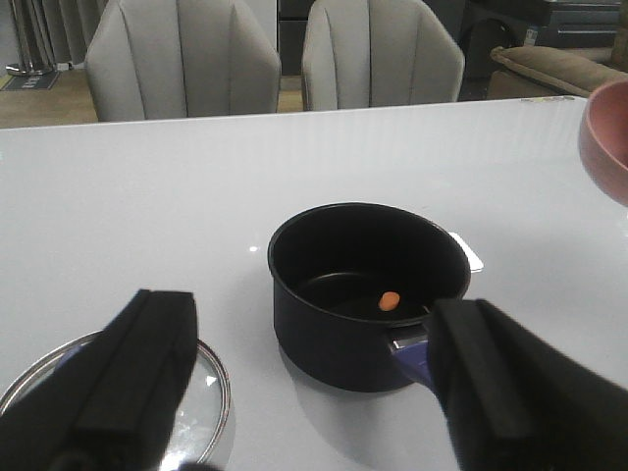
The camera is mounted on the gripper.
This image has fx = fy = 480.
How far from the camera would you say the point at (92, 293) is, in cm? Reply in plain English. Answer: In camera coordinates, the point at (92, 293) has a depth of 48.1 centimeters.
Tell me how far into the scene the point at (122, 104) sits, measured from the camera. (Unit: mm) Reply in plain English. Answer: In camera coordinates, the point at (122, 104) has a depth of 1199 millimeters.
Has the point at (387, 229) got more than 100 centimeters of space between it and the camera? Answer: no
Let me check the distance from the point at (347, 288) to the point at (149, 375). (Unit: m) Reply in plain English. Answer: A straight line from the point at (347, 288) to the point at (149, 375) would be 0.424 meters long.
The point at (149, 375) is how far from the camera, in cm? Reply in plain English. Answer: In camera coordinates, the point at (149, 375) has a depth of 7.8 centimeters.
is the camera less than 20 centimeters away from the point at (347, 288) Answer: no
